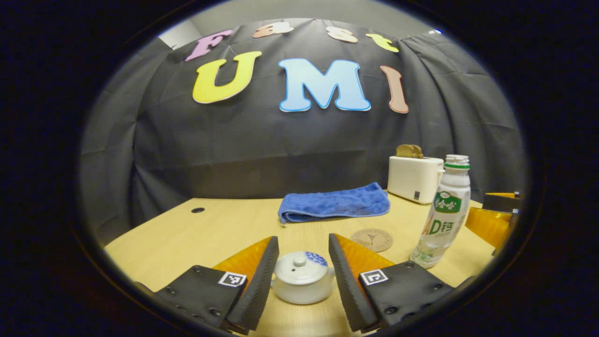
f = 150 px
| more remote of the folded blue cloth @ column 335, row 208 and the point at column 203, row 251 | The folded blue cloth @ column 335, row 208 |
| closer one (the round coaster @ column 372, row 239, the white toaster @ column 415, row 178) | The round coaster |
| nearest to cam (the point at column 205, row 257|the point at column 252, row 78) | The point at column 205, row 257 |
